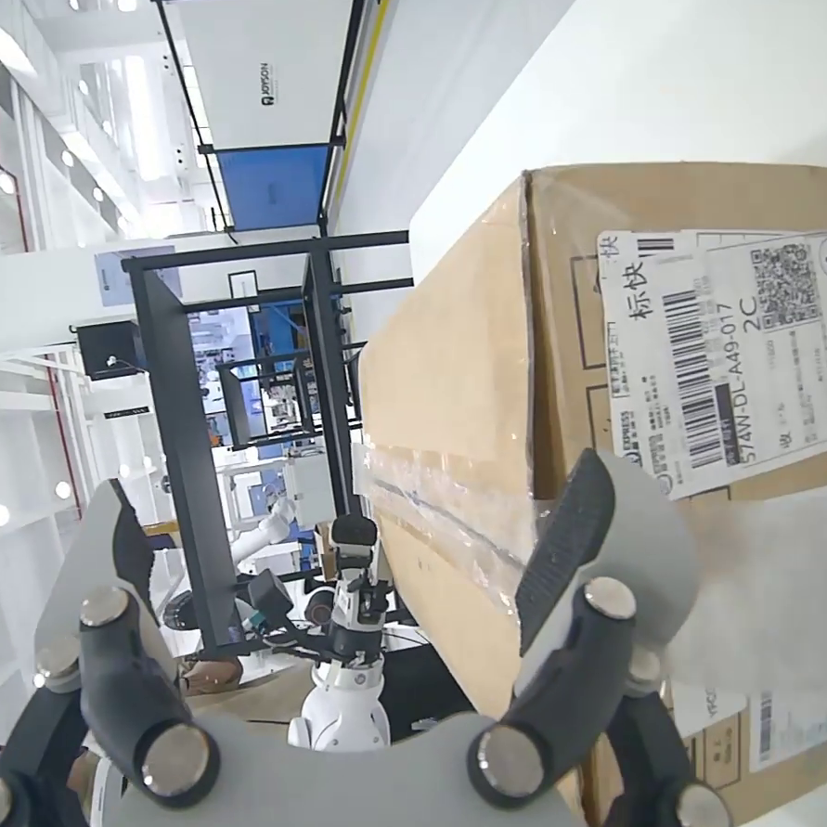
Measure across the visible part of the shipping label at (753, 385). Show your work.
True span ≈ 8.2 cm
Opposite edges: (741, 231), (761, 473)
Span in the image = √((761 - 741)² + (473 - 231)²) = 243 px
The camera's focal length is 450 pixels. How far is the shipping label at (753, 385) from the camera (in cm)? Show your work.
Depth = focal length · true span / span in the image = 450 · 8.2 / 243 = 15.2 cm
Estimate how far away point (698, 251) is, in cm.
14.0
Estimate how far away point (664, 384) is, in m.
0.140
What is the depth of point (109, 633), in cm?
7.3
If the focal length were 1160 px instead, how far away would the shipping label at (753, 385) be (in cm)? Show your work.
Depth = focal length · true span / span in the image = 1160 · 8.2 / 243 = 39.1 cm
